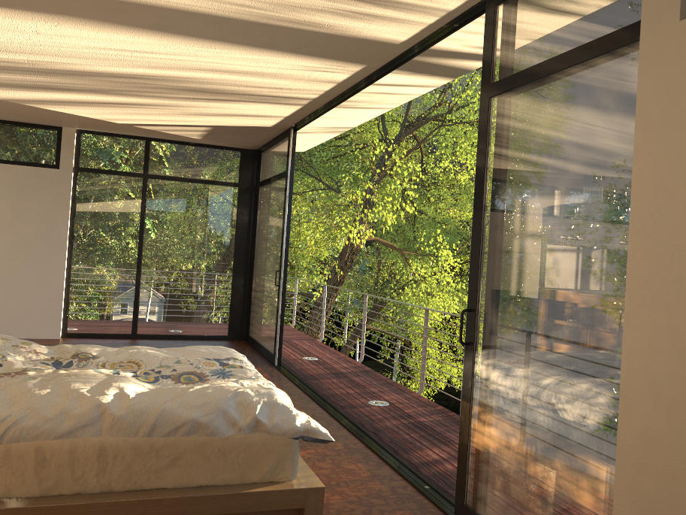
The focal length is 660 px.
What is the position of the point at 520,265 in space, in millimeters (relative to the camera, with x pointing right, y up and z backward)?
(734, -34, -2713)

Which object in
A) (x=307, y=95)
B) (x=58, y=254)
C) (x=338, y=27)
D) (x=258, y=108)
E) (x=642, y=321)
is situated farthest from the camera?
(x=58, y=254)

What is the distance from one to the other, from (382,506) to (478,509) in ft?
1.76

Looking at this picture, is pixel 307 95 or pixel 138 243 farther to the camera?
pixel 138 243

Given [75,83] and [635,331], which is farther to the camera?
[75,83]

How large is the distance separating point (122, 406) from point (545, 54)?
2186mm

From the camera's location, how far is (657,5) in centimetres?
200

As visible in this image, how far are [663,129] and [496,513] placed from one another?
1.72 m

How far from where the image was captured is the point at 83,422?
101 inches

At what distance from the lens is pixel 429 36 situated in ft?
12.2

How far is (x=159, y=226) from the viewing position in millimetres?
8409

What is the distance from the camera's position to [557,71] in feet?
8.32

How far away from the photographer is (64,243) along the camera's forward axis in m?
7.99

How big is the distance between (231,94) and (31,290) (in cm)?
429

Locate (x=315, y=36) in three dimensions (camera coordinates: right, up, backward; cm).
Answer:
(-14, 120, -359)

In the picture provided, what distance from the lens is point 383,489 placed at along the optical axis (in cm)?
350

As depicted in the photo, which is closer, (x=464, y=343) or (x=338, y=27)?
(x=464, y=343)

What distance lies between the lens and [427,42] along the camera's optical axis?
12.6 ft

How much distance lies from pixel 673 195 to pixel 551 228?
65 centimetres

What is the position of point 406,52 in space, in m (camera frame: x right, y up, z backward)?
(0.39, 1.26, -4.05)

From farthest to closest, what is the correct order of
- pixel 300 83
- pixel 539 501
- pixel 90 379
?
pixel 300 83
pixel 90 379
pixel 539 501

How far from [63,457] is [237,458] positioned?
63 centimetres

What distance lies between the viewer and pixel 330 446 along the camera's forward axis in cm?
421
